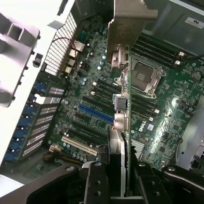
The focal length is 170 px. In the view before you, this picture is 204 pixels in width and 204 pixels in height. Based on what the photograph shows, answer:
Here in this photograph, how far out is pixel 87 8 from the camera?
0.982 ft

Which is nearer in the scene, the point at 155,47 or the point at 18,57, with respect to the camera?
the point at 155,47

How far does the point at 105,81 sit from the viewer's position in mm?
380

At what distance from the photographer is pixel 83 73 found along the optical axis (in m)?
0.382

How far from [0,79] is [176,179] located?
437 millimetres

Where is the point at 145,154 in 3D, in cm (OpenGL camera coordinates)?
(10.0, -12.1, -37.8)

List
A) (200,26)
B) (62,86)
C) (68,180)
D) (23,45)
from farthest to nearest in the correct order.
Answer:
(23,45), (62,86), (200,26), (68,180)

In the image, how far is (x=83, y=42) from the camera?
1.238 ft

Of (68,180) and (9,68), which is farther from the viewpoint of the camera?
(9,68)

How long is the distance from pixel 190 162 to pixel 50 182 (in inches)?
15.57

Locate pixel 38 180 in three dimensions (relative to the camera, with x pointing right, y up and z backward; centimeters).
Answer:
(-3.4, -4.2, -9.0)

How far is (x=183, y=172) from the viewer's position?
9.8 centimetres

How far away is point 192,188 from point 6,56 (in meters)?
0.451

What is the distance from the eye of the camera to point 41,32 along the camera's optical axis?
0.406 meters

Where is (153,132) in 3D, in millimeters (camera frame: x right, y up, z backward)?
(119, -69, -376)

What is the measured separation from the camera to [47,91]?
0.283 metres

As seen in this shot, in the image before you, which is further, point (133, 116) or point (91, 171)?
point (133, 116)

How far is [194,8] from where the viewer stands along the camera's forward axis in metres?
0.225

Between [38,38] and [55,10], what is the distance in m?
0.176

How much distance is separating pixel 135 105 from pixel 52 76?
0.613ft

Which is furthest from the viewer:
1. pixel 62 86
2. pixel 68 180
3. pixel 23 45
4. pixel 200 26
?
pixel 23 45

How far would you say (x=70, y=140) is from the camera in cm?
37.3

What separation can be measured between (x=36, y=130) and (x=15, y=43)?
23.2 cm
